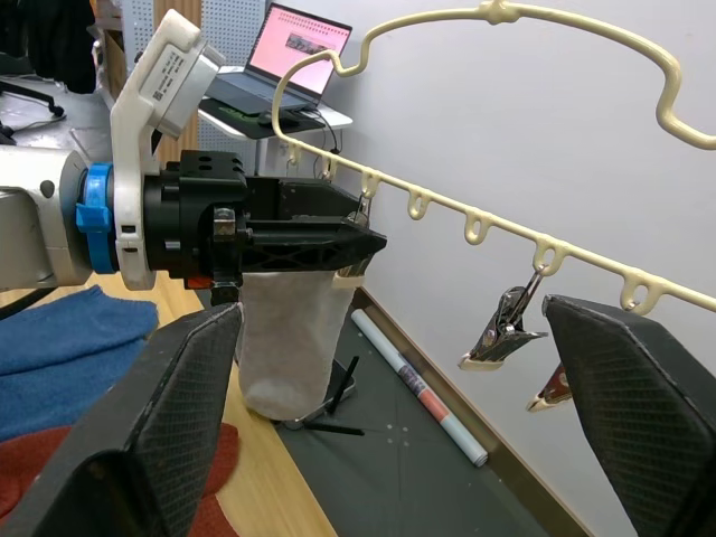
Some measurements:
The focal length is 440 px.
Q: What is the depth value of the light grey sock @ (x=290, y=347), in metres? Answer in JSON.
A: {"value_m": 0.33}
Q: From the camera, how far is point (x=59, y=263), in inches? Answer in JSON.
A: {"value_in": 7}
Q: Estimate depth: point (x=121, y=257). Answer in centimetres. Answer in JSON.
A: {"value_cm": 19}
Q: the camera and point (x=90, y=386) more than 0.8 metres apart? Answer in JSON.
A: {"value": false}
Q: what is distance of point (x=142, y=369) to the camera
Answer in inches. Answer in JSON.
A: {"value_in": 3}
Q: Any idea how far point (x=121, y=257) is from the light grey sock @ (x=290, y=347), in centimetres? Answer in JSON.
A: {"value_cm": 16}
